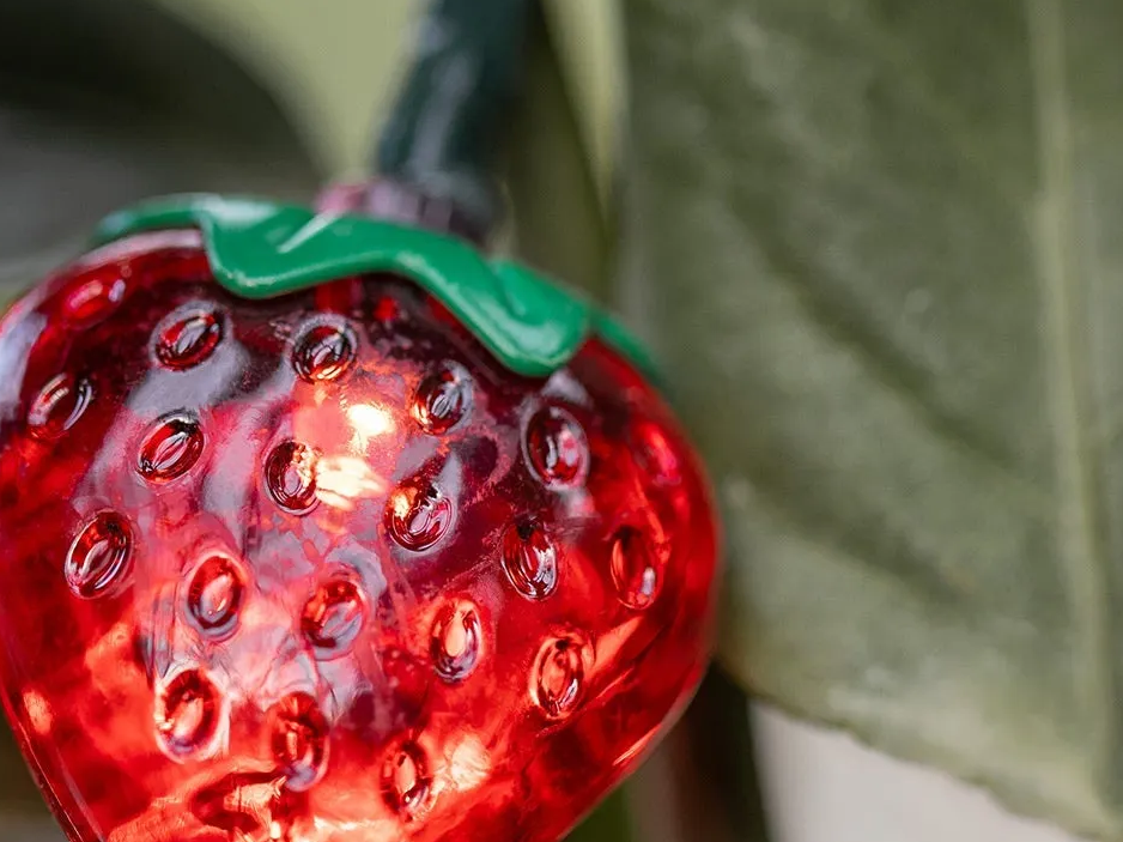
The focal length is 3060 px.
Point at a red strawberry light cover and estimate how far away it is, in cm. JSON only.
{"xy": [322, 580], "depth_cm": 11.2}
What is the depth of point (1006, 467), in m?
0.132
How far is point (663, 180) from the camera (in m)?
0.132
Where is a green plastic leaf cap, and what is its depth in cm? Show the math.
Location: (387, 248)
Edges: (113, 216), (651, 361)
Apparent span = √((651 - 113)² + (361 - 216)²) = 557 px
True span ≈ 2.2 cm
Depth = focal length × true span / apparent span = 3060 × 2.2 / 557 = 12.1 cm
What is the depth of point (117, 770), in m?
0.114
